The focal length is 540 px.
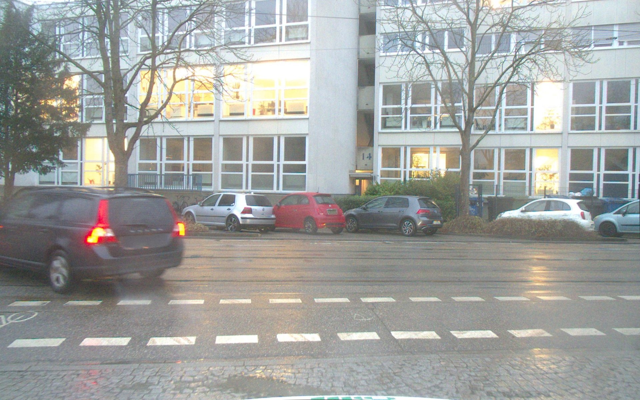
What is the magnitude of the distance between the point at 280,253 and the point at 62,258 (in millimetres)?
6327

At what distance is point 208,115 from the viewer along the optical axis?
3008cm

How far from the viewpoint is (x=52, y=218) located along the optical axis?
290 inches

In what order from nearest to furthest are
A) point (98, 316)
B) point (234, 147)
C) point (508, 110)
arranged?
1. point (98, 316)
2. point (234, 147)
3. point (508, 110)

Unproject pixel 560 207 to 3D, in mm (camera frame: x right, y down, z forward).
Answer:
(9623, 409, 21971)

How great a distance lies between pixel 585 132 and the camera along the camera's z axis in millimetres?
31257

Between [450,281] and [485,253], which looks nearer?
[450,281]

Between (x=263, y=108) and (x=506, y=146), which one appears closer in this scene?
(x=263, y=108)

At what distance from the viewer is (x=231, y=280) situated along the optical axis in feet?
31.2

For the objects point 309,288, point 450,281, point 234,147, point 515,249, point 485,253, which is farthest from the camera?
point 234,147

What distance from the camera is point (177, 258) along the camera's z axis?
27.4ft

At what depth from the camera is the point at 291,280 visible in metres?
9.46

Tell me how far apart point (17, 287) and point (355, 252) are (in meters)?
7.74

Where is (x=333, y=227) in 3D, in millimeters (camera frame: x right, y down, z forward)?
(296, 1130, 20449)

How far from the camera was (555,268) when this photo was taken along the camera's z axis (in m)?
11.7

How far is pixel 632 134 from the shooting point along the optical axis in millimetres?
30510

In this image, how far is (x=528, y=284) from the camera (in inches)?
380

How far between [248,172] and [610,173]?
20589mm

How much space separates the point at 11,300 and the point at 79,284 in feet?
4.02

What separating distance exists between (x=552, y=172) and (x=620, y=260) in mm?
19831

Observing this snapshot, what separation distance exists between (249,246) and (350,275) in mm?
5425

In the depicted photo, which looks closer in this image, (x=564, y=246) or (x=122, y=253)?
(x=122, y=253)

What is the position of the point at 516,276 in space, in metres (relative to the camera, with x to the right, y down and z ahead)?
(3.81, 1.50, 10.70)
